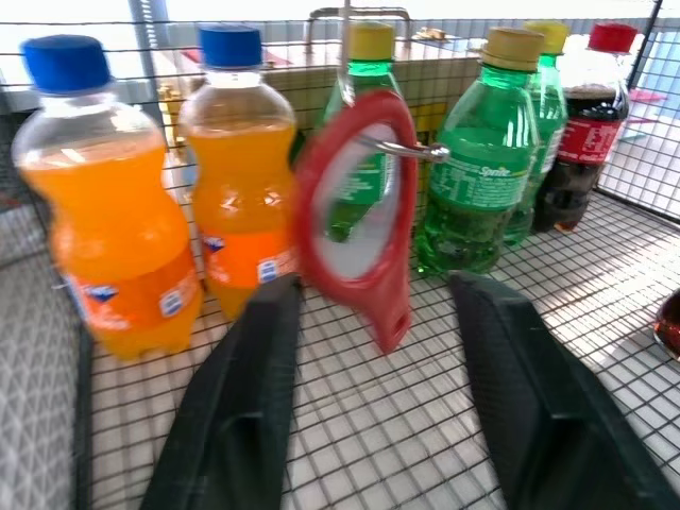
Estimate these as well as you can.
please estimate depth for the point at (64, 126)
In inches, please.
6.8in
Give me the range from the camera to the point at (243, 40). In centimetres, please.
19.9cm
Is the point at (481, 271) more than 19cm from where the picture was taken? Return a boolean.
True
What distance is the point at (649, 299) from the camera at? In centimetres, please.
31.3cm
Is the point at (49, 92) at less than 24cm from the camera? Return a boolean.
True
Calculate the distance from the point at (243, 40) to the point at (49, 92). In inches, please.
3.4in
